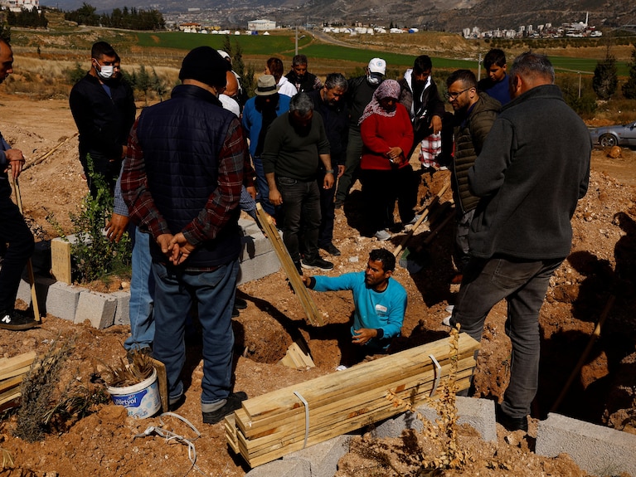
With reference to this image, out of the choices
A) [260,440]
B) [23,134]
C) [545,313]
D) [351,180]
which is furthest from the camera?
[23,134]

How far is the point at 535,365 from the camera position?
132 inches

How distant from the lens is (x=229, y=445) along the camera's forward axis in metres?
3.14

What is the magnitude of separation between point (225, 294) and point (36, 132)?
12531 mm

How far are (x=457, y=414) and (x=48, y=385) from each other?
7.34 ft

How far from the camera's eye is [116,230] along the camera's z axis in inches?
139

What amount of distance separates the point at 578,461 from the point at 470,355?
0.81 metres

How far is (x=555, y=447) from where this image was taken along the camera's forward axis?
3177mm

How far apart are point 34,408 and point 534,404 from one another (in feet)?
13.1

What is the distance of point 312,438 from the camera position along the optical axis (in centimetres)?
297

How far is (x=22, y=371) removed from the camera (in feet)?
9.73

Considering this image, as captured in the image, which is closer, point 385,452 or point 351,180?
point 385,452

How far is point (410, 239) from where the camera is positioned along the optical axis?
6842 mm

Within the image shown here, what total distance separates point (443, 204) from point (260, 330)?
3357 millimetres

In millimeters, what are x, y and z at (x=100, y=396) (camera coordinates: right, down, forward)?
(-1329, 963, 3294)

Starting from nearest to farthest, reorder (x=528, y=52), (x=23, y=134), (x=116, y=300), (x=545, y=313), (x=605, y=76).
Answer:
(x=528, y=52)
(x=116, y=300)
(x=545, y=313)
(x=23, y=134)
(x=605, y=76)

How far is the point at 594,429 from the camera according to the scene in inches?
123

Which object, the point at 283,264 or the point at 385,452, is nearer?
the point at 385,452

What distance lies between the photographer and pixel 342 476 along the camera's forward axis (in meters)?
3.01

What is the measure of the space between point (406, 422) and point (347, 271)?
135 inches

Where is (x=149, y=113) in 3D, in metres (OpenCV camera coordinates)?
(-0.93, -0.69, 2.97)

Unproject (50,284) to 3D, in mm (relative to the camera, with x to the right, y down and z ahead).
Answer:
(-2238, 382, 4504)

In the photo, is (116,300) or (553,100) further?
(116,300)
